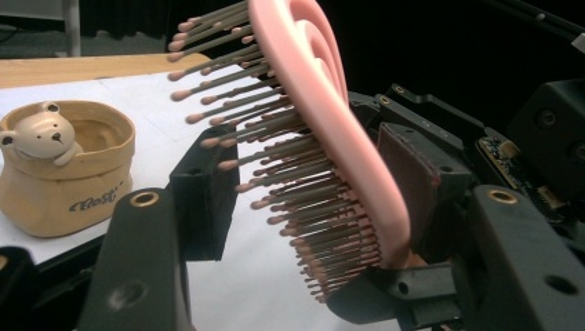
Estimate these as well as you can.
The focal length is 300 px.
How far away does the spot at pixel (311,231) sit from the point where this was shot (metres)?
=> ~0.09 metres
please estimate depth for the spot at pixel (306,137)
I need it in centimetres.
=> ~7 centimetres
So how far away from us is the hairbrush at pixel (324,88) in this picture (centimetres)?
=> ~7 centimetres
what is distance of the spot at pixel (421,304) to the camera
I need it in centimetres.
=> ~8 centimetres
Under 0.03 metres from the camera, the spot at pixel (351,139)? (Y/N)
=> N
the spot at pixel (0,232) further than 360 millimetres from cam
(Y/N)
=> N
